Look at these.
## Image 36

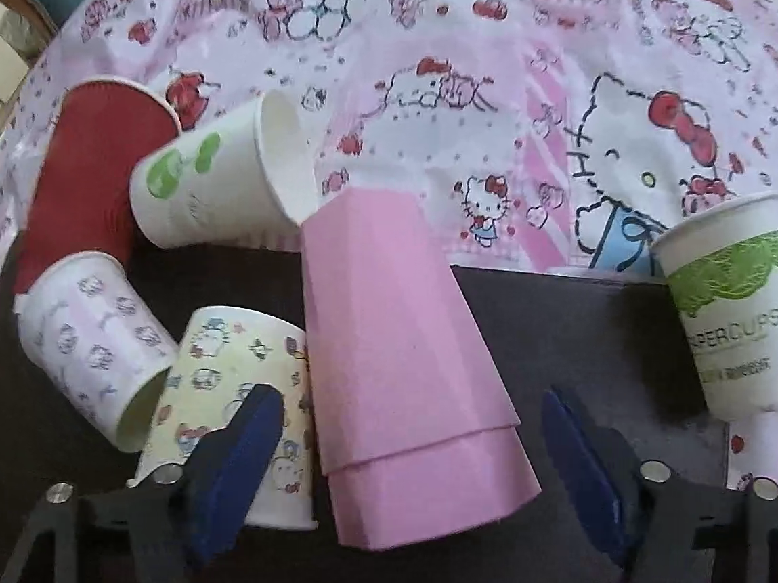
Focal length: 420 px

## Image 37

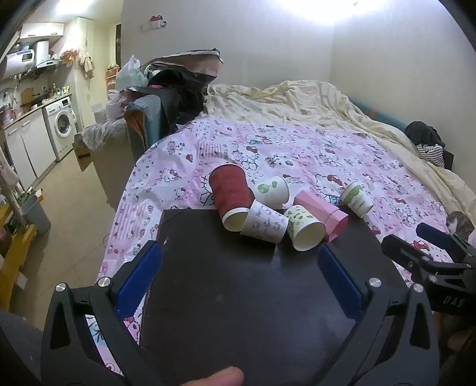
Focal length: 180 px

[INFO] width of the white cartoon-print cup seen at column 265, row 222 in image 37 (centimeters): 7.2
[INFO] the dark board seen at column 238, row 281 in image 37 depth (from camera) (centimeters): 26.6
